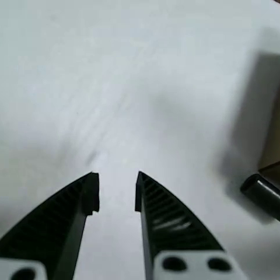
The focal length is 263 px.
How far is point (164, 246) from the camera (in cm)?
8.1
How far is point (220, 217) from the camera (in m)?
0.184
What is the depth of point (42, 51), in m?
0.212
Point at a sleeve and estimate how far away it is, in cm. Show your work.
Pixel: (269, 199)
Opposite edges: (262, 209), (277, 188)
Apparent size = √((277 − 262)² + (209 − 188)²) = 26 px
Actual size ≈ 1.8 cm
Distance = focal length × actual size ÷ apparent size = 263 × 1.8 ÷ 26 = 18.2 cm
